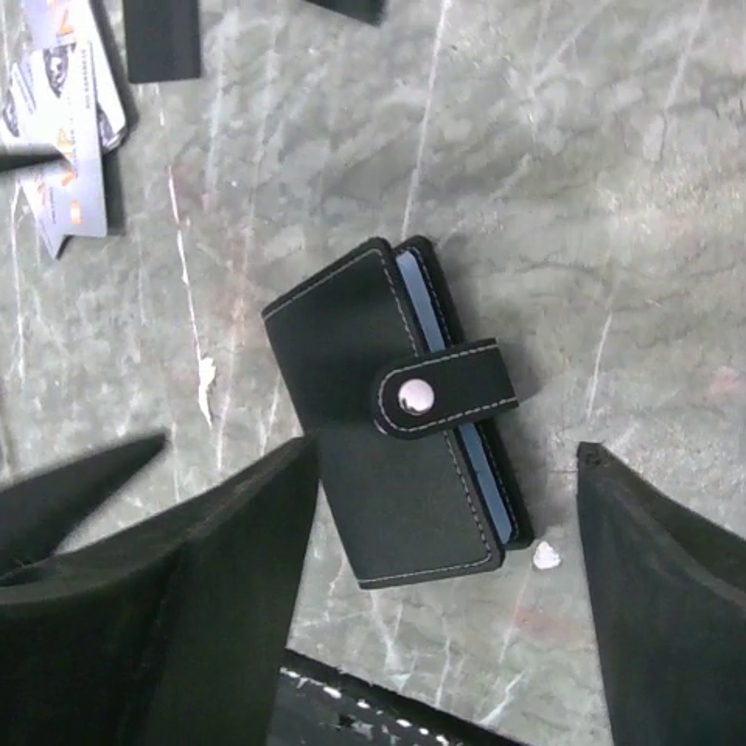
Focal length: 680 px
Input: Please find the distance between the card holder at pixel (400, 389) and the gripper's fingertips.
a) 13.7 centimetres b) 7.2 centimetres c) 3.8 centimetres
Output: c)
